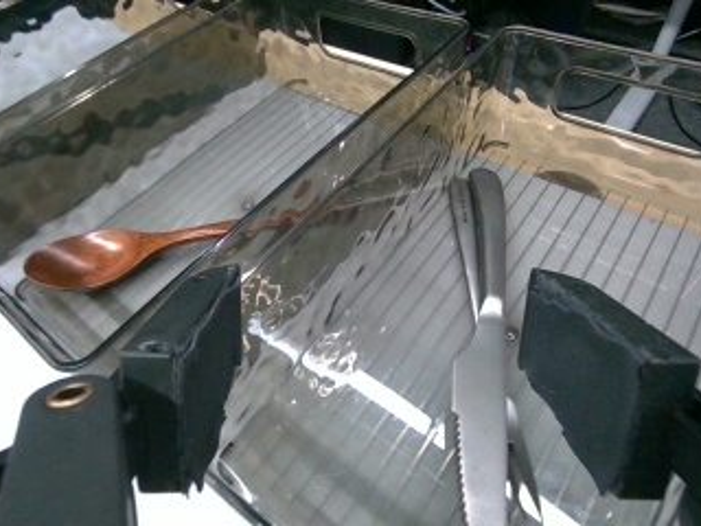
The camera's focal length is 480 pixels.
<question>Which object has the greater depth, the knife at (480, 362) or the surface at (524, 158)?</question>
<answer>I'd go with the surface at (524, 158).</answer>
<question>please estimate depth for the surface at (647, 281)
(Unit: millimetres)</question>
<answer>About 236 millimetres.</answer>
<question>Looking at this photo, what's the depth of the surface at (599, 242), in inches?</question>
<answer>The depth is 10.0 inches.</answer>
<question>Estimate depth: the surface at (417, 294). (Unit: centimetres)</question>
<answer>About 24.3 centimetres from the camera.</answer>
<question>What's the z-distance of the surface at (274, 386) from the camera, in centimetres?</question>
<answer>I'd estimate 21.8 centimetres.</answer>
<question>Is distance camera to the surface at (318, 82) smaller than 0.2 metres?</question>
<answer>No.</answer>
